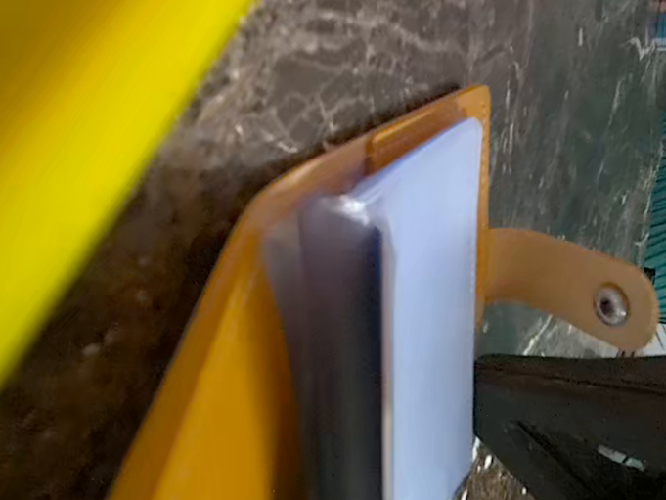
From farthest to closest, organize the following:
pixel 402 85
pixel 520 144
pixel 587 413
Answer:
pixel 520 144, pixel 587 413, pixel 402 85

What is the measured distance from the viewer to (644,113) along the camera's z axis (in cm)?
42.9

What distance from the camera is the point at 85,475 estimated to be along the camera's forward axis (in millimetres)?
84

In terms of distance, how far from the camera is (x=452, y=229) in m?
0.143

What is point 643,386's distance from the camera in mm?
164

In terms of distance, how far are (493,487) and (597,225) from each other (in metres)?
0.162

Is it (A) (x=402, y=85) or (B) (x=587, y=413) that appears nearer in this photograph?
(A) (x=402, y=85)

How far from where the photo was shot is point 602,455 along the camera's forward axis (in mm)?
190

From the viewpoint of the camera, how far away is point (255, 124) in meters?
0.100

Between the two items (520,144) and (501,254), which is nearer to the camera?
(501,254)

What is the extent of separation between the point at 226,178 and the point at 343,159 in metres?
0.027

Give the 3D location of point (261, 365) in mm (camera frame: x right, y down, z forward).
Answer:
(-10, 16, 97)

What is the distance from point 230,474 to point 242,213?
0.115 ft

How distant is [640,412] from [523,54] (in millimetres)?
104

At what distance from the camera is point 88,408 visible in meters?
0.082

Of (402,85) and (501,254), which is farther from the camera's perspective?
(501,254)

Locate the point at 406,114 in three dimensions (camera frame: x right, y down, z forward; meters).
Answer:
(0.016, -0.027, 0.139)

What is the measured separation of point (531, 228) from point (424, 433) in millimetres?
113

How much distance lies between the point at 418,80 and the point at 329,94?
1.35 inches

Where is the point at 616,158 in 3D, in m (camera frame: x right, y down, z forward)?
(0.164, -0.049, 0.367)

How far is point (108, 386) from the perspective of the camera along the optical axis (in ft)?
0.277

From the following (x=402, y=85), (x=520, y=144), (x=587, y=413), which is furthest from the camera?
(x=520, y=144)

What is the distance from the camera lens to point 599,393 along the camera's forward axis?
6.50 inches
